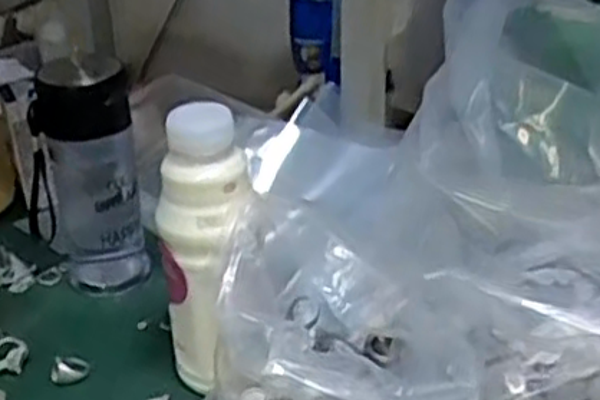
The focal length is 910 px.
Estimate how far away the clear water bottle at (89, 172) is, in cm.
71.6
